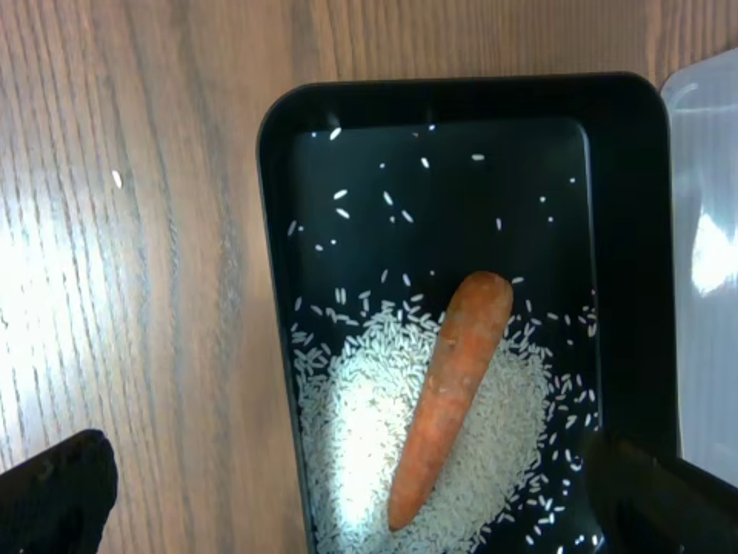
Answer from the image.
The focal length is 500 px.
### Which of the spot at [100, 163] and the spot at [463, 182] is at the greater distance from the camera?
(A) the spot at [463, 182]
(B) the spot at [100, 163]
A

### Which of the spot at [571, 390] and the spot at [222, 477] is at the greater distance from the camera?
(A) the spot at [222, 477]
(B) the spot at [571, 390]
B

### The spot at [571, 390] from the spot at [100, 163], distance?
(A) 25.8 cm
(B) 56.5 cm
A

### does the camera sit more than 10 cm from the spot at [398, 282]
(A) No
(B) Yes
B

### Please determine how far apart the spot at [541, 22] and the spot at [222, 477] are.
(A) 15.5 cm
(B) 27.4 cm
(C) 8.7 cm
B

